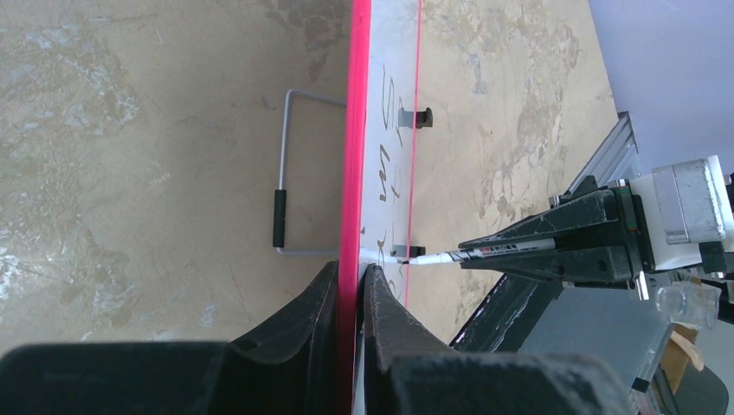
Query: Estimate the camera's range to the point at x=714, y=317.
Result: 82.3 centimetres
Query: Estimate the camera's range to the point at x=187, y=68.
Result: 29.8 centimetres
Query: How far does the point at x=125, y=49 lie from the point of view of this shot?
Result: 27.4 centimetres
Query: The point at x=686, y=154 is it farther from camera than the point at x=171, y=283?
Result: yes
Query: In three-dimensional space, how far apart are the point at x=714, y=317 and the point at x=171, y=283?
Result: 108.0 centimetres
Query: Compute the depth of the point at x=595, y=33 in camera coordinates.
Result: 68.3 centimetres
